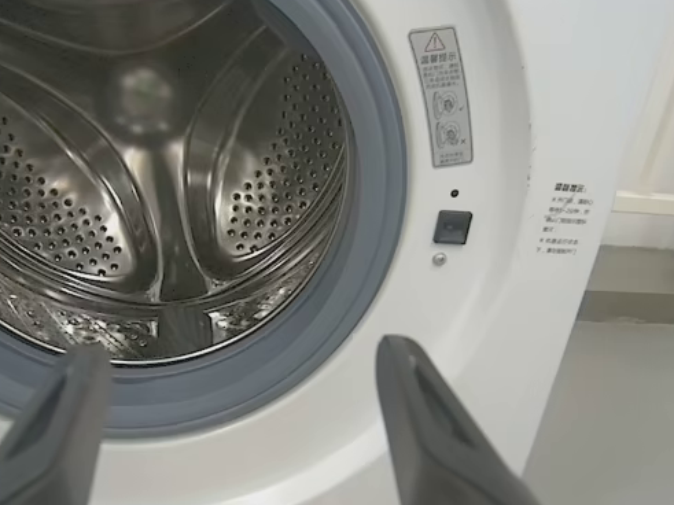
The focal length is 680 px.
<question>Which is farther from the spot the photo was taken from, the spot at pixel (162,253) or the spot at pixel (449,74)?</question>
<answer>the spot at pixel (162,253)</answer>
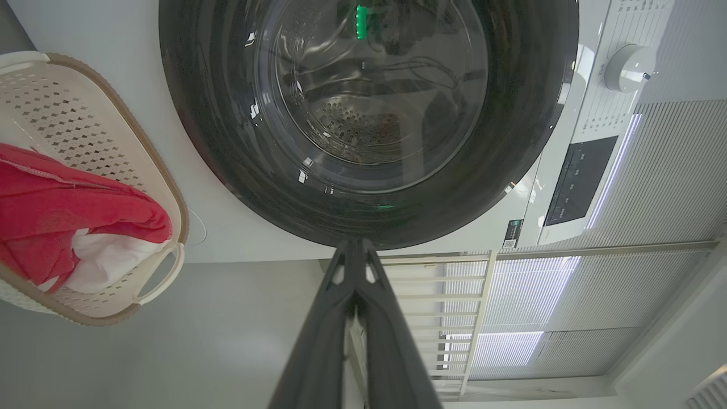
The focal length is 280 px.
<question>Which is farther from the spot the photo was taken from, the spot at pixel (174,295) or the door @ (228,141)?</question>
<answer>the spot at pixel (174,295)</answer>
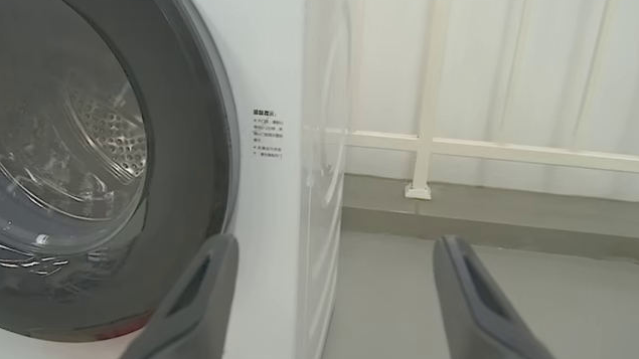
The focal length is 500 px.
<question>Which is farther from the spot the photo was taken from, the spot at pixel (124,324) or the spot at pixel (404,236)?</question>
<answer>the spot at pixel (404,236)</answer>
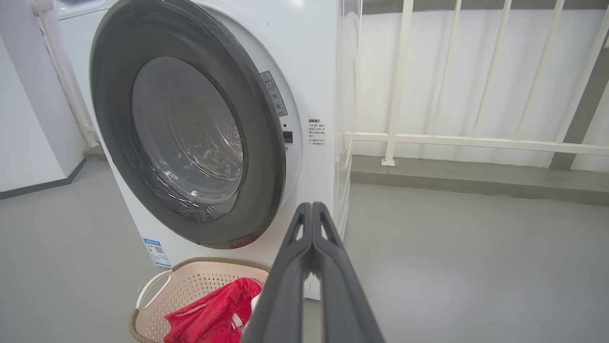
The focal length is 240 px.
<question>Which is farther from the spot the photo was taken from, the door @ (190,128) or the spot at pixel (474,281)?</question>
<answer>the spot at pixel (474,281)</answer>
